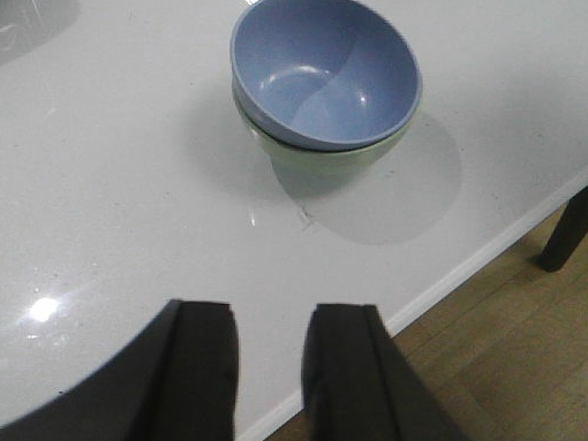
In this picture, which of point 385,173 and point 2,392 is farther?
point 385,173

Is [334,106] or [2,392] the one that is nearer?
[2,392]

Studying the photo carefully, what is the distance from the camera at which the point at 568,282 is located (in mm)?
1228

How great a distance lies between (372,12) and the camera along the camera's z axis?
1.362 feet

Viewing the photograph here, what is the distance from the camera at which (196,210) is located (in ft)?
1.338

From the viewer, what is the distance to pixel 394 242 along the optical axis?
0.394m

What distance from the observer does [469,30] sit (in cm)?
50.7

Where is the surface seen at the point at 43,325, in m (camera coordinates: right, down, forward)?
(-0.161, 0.067, 0.361)

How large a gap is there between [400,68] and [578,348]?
959 millimetres

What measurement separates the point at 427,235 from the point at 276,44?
180mm

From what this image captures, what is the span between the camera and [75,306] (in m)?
0.368

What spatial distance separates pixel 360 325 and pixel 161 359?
0.037m

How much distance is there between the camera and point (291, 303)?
1.214 feet

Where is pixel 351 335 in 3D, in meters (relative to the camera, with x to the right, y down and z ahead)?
(0.010, 0.021, 0.103)

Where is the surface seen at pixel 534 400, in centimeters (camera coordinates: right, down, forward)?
(45.4, 34.0, 110.0)

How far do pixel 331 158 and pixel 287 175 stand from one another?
0.225 ft

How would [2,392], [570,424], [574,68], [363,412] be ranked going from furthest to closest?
1. [570,424]
2. [574,68]
3. [2,392]
4. [363,412]

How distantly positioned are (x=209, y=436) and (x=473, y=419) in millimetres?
1114

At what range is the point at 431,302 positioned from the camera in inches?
14.73

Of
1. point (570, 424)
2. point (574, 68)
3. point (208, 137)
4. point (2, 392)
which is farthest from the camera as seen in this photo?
point (570, 424)

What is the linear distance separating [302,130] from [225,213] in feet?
0.291

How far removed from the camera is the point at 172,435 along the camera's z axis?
0.078 m

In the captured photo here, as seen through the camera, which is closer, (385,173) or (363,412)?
(363,412)
